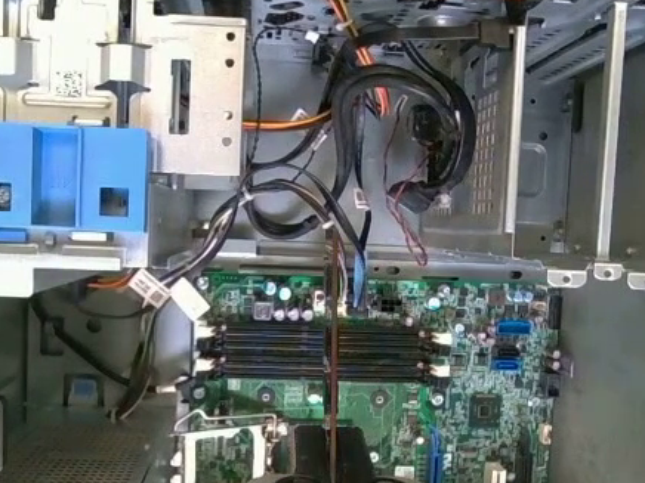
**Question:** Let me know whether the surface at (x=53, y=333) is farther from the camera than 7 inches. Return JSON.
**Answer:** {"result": true}

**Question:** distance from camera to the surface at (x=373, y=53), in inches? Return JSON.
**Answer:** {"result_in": 12.9}

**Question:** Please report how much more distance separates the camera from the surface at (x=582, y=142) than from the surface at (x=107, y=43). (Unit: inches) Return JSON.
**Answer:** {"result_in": 6.7}

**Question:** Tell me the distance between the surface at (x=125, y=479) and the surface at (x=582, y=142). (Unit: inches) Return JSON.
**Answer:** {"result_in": 13.3}

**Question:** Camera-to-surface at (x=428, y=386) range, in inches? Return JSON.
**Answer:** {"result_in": 15.2}

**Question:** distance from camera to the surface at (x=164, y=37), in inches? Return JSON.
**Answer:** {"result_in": 8.7}

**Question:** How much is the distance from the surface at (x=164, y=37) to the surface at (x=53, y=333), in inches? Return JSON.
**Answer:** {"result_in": 9.1}

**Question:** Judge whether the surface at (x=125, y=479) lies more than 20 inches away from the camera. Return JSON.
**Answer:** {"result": false}

